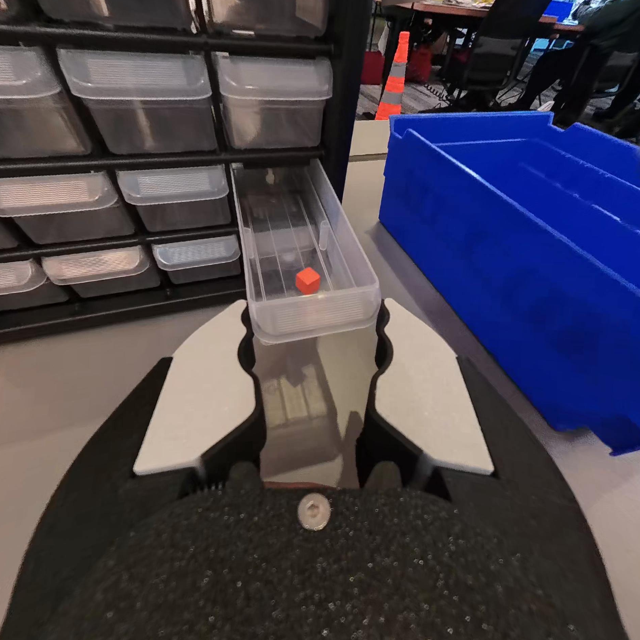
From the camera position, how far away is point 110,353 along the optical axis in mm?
195

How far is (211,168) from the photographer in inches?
6.16

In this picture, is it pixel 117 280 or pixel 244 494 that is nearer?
pixel 244 494

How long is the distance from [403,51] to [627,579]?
201.3cm

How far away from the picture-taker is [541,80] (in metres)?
2.638

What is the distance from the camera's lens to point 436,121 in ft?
0.901

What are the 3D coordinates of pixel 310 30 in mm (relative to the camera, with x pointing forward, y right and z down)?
(129, -4, -135)

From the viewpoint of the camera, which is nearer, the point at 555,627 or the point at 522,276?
the point at 555,627

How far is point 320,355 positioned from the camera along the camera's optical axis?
208mm

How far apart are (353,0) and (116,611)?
0.196 m

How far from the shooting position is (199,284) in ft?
0.712

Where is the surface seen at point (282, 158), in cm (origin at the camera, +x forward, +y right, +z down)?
(16.5, -2.2, -9.6)

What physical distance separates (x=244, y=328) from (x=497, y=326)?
7.57 inches

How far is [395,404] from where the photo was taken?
0.074 meters

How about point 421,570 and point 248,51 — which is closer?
point 421,570

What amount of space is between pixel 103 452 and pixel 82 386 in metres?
0.159

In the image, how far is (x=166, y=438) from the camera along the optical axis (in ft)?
0.213

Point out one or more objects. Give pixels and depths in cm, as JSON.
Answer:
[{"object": "open drawer", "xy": [302, 250], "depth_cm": 16.4}, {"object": "cabinet", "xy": [162, 144], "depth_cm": 14.3}]
